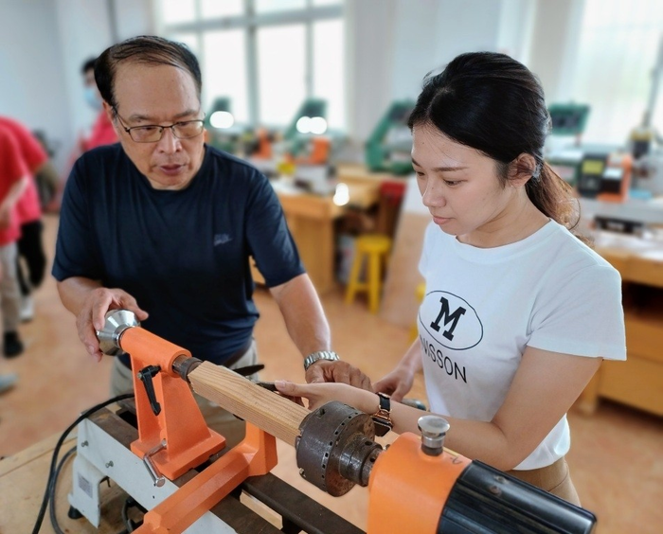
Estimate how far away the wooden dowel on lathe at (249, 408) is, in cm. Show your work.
Edge pixels: (188, 374), (300, 431)
True span ≈ 19.6 cm
Apparent span = √((300 - 188)² + (431 - 374)²) = 126 px
Focal length ≈ 500 px
Distance = focal length · true span / apparent span = 500 · 19.6 / 126 = 77.8 cm
